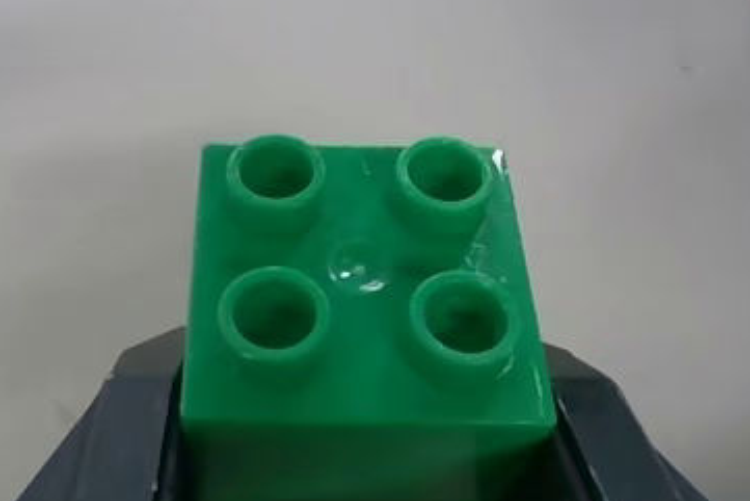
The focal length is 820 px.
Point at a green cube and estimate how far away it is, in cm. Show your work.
Pixel: (366, 402)
Opposite edges: (188, 344), (541, 348)
Size in pixels = sqrt((541 - 188)^2 + (348 - 344)^2) = 353 px
True size ≈ 3.1 cm
Distance from the camera = focal length * true size / size in pixels = 820 * 3.1 / 353 = 7.2 cm
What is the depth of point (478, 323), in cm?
7.3
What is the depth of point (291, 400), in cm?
6.9
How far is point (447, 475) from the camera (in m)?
0.076
